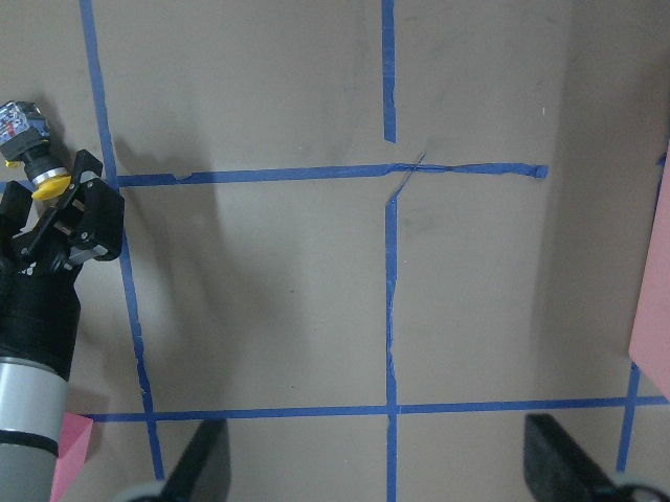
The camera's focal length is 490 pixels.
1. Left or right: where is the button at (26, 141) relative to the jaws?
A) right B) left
B
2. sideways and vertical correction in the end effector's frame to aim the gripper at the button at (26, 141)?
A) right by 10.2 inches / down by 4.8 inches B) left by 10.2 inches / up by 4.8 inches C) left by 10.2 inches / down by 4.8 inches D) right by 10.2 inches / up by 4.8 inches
B
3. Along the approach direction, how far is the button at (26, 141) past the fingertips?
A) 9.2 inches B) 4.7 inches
A
